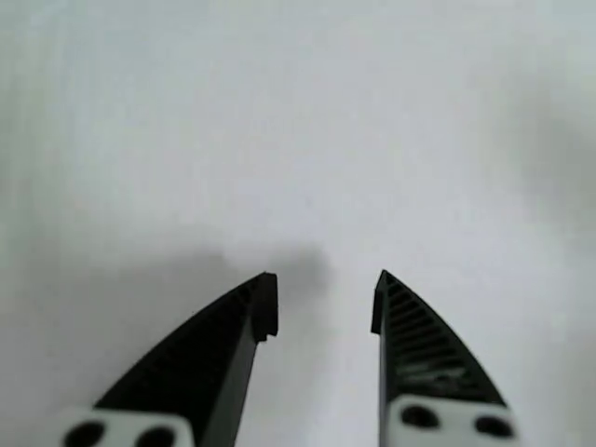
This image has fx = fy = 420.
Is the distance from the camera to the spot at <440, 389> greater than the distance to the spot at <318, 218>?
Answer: No
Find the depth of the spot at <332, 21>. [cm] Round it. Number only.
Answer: 16
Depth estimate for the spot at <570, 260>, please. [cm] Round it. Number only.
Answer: 16
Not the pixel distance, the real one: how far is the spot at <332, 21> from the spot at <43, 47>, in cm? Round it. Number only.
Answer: 11
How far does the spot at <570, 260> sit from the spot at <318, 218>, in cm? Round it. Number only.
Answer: 10
